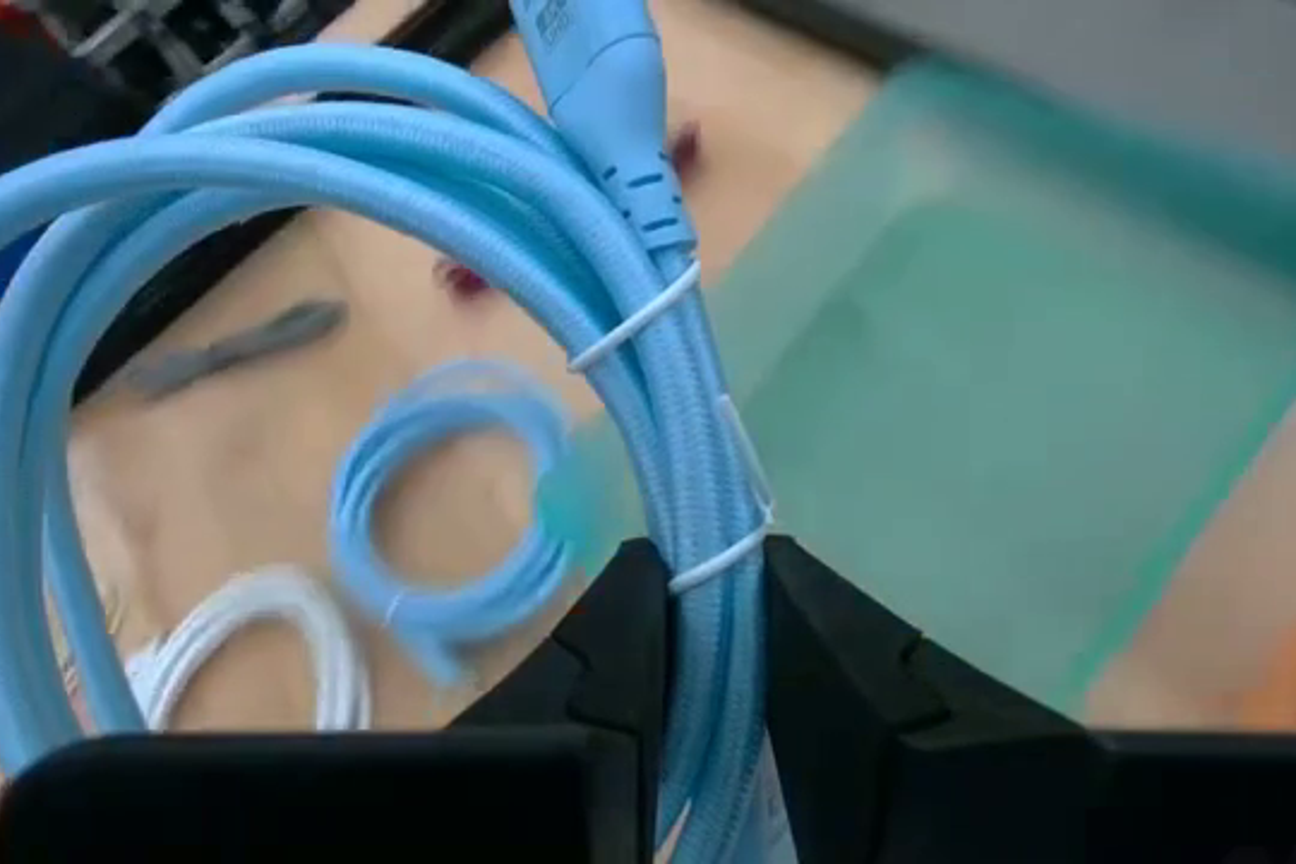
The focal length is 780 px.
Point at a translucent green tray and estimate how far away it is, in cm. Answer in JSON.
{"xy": [1035, 313], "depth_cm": 32.8}
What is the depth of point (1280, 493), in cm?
26.7
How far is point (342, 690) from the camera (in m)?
0.36
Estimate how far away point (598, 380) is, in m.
0.10
